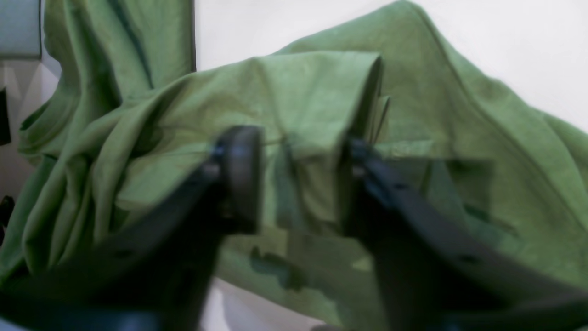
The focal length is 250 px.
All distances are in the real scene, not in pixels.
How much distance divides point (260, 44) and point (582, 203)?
0.17 metres

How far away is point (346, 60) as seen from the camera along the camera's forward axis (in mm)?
117

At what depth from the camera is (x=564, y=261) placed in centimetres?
9.4

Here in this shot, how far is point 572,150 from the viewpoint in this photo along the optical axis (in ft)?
0.29

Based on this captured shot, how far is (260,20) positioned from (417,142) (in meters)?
0.12

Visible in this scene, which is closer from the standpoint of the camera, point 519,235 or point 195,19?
point 519,235

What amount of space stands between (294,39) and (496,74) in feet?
0.34

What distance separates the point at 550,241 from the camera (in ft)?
0.32

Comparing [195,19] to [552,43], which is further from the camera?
[195,19]

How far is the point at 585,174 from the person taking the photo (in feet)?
0.29

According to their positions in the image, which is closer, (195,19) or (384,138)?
(384,138)

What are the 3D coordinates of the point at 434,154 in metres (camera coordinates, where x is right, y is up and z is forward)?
(0.061, 0.005, 0.111)

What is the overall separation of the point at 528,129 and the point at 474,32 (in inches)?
1.95

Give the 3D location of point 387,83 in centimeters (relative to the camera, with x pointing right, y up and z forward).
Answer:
(4.3, 3.8, 11.5)

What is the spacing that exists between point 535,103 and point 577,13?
3.7 centimetres

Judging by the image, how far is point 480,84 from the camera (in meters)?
0.10

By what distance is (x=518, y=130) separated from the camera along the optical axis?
0.308 feet

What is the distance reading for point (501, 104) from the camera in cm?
9.8

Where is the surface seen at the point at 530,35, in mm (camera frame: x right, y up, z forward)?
(97, 54, 102)

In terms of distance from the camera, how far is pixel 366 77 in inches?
4.42

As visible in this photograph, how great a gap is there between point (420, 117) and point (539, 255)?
0.235 feet
